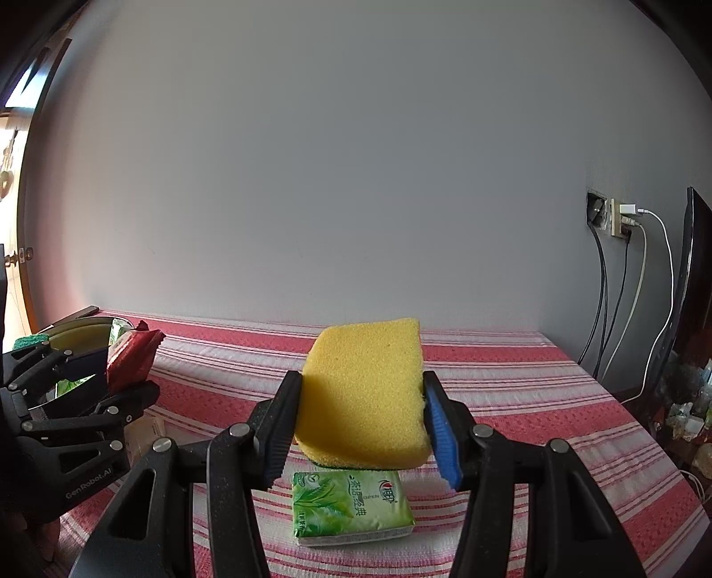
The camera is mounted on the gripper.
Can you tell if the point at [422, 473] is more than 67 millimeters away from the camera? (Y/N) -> Y
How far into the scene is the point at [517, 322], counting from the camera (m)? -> 0.42
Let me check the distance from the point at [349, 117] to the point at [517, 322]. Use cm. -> 44
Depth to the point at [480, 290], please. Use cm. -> 41
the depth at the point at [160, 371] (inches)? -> 11
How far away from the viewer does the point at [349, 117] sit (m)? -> 0.34
